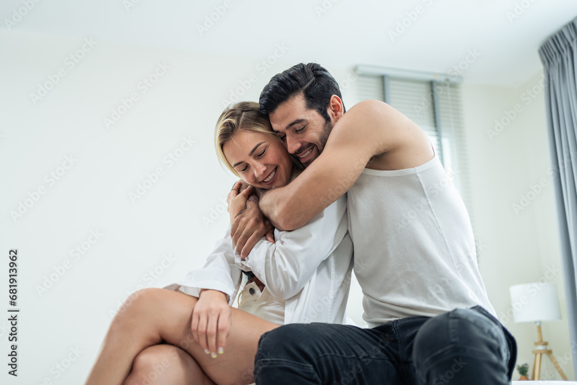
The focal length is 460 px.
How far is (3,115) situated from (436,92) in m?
3.22

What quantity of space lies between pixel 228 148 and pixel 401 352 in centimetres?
86

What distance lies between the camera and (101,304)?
2.84 meters

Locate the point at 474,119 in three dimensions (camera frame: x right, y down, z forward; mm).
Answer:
(1581, -618, 3904)

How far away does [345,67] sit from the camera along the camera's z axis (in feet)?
12.2

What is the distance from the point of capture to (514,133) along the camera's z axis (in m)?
3.97

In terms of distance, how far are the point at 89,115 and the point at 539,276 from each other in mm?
3610

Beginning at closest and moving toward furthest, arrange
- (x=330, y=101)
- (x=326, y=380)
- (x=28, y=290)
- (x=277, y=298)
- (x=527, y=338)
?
(x=326, y=380)
(x=277, y=298)
(x=330, y=101)
(x=28, y=290)
(x=527, y=338)

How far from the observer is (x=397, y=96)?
3756mm

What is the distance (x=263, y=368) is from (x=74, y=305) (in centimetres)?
236

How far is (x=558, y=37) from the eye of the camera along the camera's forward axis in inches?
134

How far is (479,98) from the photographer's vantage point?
3980 millimetres

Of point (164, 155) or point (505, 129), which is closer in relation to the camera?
point (164, 155)

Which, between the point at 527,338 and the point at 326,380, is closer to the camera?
the point at 326,380

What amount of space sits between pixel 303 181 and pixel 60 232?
2.29 m

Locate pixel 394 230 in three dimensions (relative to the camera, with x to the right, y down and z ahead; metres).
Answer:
(0.25, 0.09, 1.08)

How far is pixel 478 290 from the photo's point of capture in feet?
3.44

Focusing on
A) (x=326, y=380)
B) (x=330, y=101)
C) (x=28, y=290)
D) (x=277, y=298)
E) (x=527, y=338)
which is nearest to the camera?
(x=326, y=380)

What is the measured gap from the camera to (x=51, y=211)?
2.91 meters

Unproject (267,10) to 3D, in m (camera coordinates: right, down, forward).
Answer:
(-0.14, -1.21, 3.05)

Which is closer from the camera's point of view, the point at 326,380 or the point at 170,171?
the point at 326,380

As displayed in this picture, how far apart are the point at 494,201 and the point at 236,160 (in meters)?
2.91

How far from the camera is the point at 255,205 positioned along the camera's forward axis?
143 centimetres
